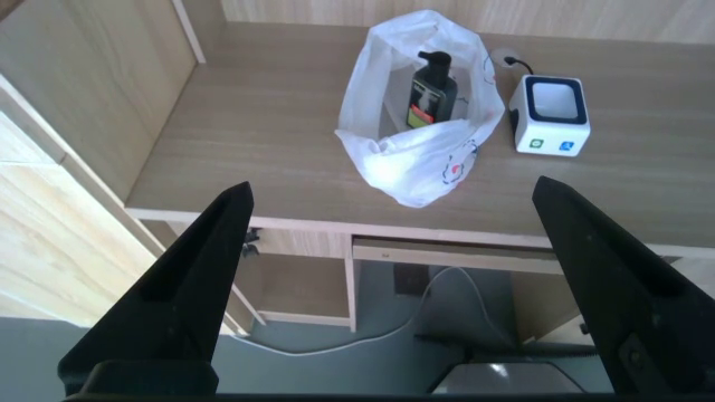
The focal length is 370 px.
I need the width of the bag. Reply in plain English.
The width across the bag works out to 0.214 m.

